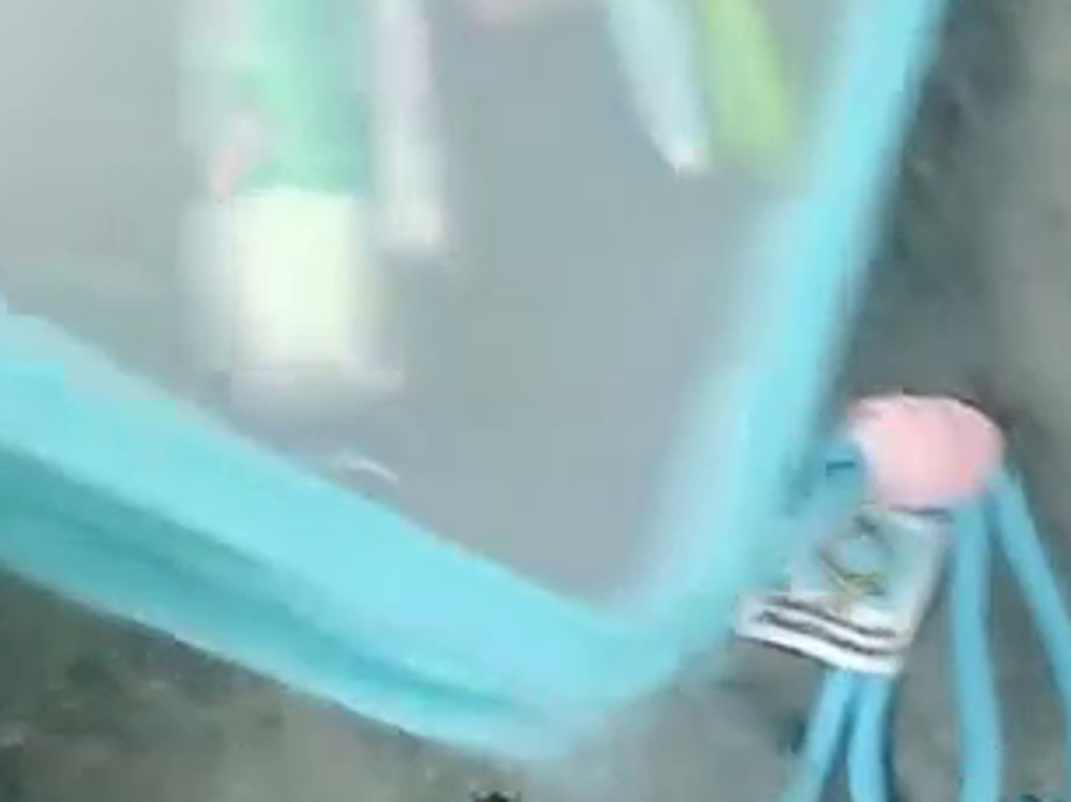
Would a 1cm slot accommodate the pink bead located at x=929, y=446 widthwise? No
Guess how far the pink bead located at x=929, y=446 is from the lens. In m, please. The depth is 0.263m.
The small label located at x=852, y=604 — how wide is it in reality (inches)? About 0.9in.
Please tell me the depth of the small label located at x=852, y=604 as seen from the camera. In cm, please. 26.6cm from the camera.
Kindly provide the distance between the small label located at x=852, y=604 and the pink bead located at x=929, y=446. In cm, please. approx 2.9cm
